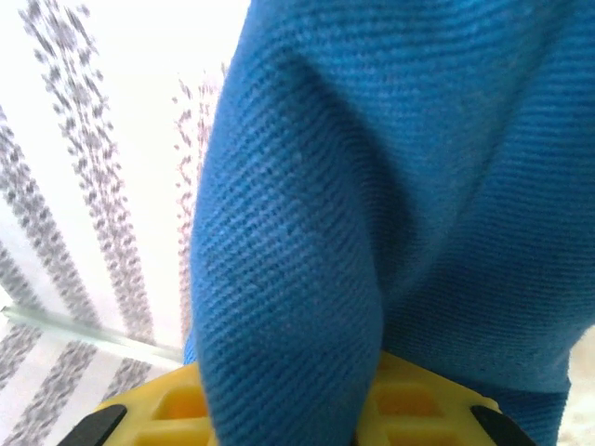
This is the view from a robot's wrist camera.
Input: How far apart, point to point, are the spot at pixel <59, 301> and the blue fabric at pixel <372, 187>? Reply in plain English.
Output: The distance is about 0.922 m.
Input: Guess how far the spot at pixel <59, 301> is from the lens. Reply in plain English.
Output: Roughly 0.795 m.
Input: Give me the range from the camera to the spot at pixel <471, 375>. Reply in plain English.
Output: It's 0.090 m away.
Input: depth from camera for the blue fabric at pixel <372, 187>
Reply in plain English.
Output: 0.067 m.
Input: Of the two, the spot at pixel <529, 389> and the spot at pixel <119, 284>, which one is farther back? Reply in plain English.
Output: I'd go with the spot at pixel <119, 284>.
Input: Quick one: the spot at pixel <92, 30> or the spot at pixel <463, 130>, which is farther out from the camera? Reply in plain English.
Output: The spot at pixel <92, 30> is deeper.
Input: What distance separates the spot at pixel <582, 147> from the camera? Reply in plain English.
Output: That's 0.064 m.
